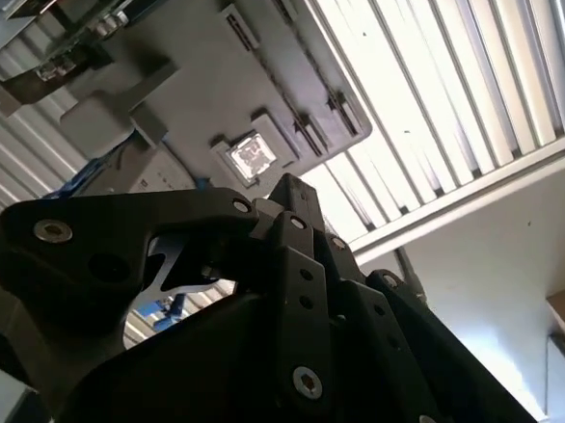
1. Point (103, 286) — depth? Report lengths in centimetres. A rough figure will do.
Maybe 7cm.
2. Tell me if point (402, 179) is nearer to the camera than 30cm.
No.
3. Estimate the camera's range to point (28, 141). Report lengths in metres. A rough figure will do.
Somewhere near 0.37m.
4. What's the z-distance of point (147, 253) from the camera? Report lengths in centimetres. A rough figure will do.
That's 8cm.
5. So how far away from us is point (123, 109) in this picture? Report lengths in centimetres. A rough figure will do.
Roughly 22cm.
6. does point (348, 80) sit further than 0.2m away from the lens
Yes.
